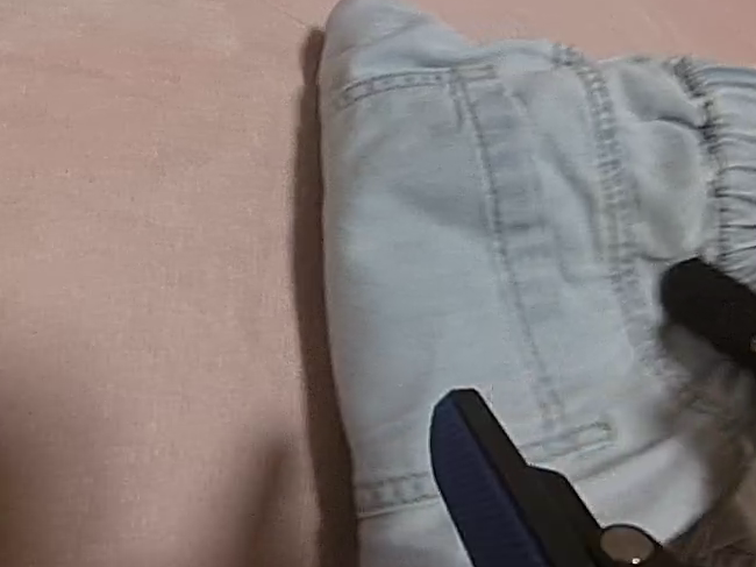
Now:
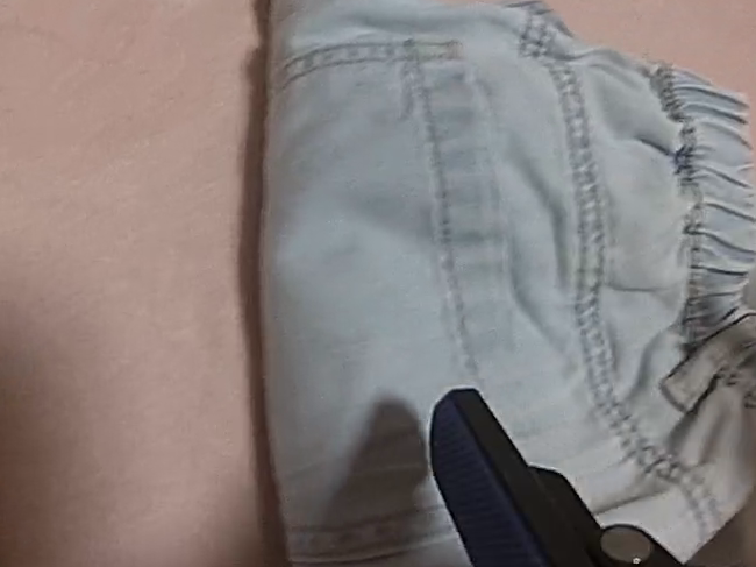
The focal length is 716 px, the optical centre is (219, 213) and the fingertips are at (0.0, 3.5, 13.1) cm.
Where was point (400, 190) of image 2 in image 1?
[458, 190]
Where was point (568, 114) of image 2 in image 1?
[595, 109]
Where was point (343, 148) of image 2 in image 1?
[407, 156]
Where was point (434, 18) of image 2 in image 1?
[472, 55]
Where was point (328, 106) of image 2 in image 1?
[391, 122]
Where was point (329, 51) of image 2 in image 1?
[388, 78]
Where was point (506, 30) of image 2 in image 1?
[537, 56]
